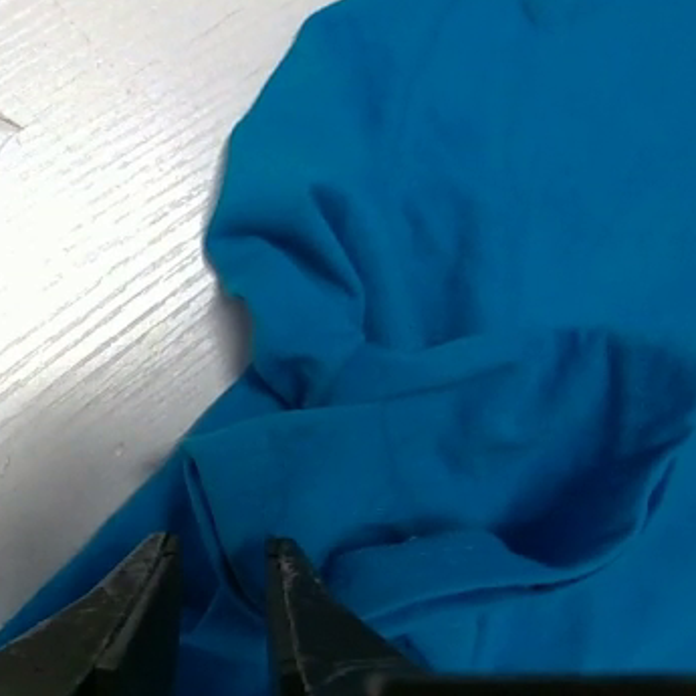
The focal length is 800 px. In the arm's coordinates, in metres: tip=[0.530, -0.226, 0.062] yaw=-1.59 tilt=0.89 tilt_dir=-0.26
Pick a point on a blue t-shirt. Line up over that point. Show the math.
Blue t-shirt: at (527, 216)
Spot straight below the gripper: (204, 544)
Gap right in the image ~ 0.089 m
Gap up in the image ~ 0.079 m
Image right, in the arm's axes = (cos(yaw), sin(yaw)) = (cos(-1.59), sin(-1.59)) = (-0.019, -1.000)
Image up, in the arm's axes = (-sin(yaw), cos(yaw)) = (1.000, -0.019)
Move = gap right * image right + gap up * image up = 0.089 * (-0.019, -1.000) + 0.079 * (1.000, -0.019) = (0.077, -0.091) m
Goal = tip + move = (0.530, -0.226) + (0.077, -0.091) = (0.607, -0.317) m
Length of the move = sqrt(0.077**2 + (-0.091)**2) = 0.119 m
Lined up already (within 0.02 m)? 0.119 >= 0.02, so no
